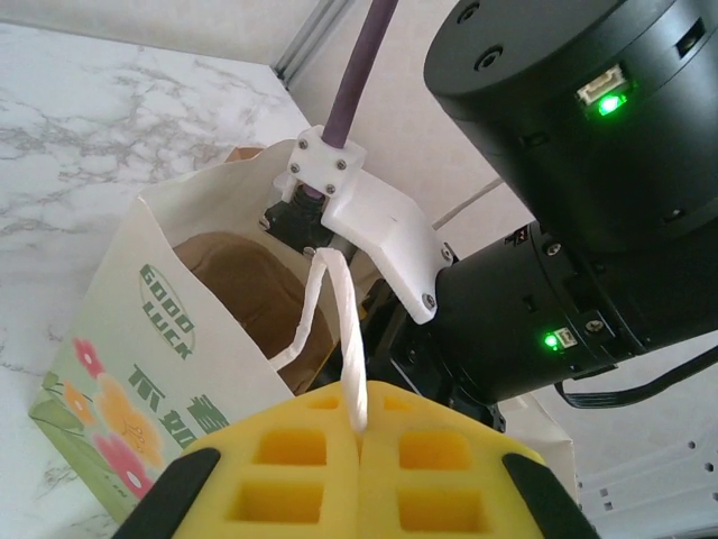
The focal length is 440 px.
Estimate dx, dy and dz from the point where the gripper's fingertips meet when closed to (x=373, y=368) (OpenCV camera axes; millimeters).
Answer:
(4, 3, 45)

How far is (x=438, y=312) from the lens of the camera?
15.9cm

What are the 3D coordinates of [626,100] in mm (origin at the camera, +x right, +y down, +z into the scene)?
(49, -30, 79)

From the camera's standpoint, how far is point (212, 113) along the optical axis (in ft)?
2.01

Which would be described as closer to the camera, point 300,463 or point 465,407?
point 300,463

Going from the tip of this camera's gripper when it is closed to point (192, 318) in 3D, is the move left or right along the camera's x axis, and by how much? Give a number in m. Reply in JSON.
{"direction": "left", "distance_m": 0.065}

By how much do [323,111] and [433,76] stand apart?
2.594ft

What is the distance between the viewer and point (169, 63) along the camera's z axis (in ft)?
1.99

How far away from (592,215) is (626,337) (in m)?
0.05

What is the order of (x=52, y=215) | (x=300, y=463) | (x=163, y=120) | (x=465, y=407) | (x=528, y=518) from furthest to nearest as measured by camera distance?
1. (x=163, y=120)
2. (x=52, y=215)
3. (x=465, y=407)
4. (x=300, y=463)
5. (x=528, y=518)

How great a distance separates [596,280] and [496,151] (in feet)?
0.20

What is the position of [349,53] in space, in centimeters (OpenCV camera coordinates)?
(-1.4, -38.3, 78.1)

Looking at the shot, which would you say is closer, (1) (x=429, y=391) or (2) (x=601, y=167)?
(2) (x=601, y=167)

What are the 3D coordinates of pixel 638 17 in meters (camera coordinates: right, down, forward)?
(0.045, -0.040, 0.070)

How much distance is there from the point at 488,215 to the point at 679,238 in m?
0.62

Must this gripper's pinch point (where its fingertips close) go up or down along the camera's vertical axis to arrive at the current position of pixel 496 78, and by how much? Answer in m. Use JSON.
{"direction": "up", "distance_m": 0.065}

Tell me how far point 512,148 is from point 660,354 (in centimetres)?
68.9

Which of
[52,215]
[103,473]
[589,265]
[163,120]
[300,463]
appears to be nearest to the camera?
[300,463]

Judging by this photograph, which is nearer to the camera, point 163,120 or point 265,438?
point 265,438

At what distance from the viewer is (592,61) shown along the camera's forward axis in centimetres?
7.3

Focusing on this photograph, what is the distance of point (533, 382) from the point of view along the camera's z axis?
0.15m

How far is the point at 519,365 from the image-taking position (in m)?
0.15

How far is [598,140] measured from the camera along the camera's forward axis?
3.32 inches

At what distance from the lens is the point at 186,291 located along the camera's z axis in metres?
0.17

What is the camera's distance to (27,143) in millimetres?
409

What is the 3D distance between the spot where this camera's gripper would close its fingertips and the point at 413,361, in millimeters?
52

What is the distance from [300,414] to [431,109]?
724mm
